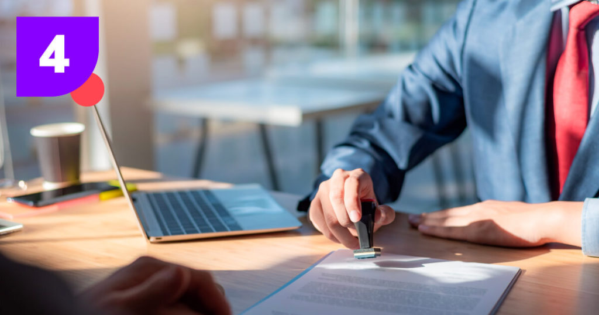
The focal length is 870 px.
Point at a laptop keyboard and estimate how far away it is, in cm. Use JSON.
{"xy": [190, 213], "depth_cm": 119.5}
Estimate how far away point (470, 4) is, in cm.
136.3
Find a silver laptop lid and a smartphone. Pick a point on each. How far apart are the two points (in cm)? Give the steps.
Silver laptop lid: pixel (118, 170), depth ≈ 108.7 cm
Smartphone: pixel (61, 194), depth ≈ 131.1 cm
Gap in the image plane ≈ 13.7 cm
Depth gap = 131.1 − 108.7 = 22.4 cm
Total distance = √(gap in the image plane² + depth gap²) = √(13.7² + 22.4²) = 26.3 cm
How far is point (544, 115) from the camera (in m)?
1.269
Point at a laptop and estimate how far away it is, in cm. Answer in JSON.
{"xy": [201, 208], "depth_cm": 121.8}
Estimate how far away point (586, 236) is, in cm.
103.2
